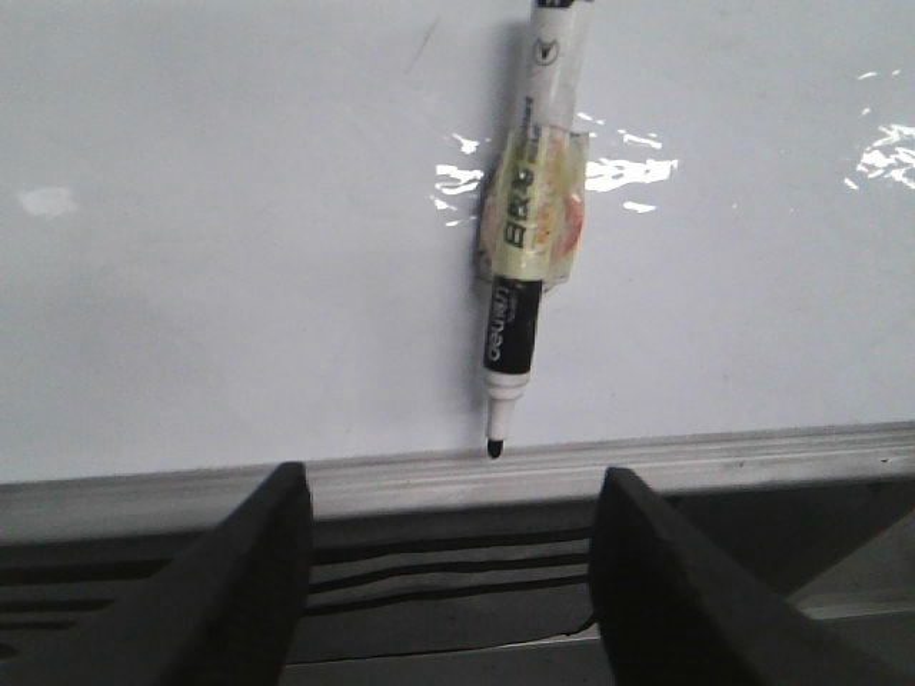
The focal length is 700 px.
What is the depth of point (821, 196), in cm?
22.6
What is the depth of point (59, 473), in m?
0.225
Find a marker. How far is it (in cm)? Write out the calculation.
Position in the image: (554, 49)
Edges: (502, 223), (555, 231)
Apparent span = √((555 − 502)² + (231 − 223)²) = 54 px
Real span ≈ 1.5 cm
Distance = focal length × real span ÷ apparent span = 700 × 1.5 ÷ 54 = 19.4 cm
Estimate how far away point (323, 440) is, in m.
0.230
